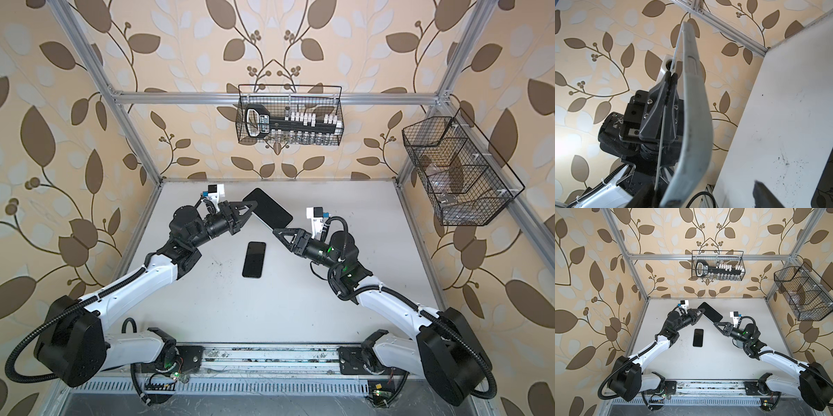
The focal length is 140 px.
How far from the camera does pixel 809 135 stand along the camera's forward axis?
31.7cm

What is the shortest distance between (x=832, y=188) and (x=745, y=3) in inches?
24.10

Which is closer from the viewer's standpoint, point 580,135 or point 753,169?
point 753,169

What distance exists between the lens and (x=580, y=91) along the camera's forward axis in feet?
2.138

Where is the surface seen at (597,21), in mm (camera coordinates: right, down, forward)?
(-419, -336, 667)

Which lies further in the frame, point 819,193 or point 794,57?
point 794,57

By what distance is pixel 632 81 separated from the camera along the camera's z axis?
68.6 centimetres

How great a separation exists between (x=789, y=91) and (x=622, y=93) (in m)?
0.668

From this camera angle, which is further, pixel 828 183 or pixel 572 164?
pixel 572 164

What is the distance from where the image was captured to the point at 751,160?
1.567ft

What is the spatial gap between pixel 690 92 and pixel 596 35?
781 millimetres

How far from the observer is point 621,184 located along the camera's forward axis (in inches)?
12.24

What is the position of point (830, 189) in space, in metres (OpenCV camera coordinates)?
(0.240, 0.140, 0.234)

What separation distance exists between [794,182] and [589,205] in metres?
0.467

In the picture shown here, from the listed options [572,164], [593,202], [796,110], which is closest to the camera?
[593,202]

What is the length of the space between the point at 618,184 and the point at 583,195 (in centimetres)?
12.0

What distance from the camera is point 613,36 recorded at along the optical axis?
677 millimetres

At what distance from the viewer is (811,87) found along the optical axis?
368 millimetres

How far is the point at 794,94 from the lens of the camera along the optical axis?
0.415 metres

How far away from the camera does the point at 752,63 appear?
2.554ft

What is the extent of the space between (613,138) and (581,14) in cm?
65.7

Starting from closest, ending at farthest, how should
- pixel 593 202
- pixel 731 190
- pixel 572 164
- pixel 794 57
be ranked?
pixel 593 202
pixel 794 57
pixel 731 190
pixel 572 164

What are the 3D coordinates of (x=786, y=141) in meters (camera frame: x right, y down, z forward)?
(0.251, 0.096, 0.374)
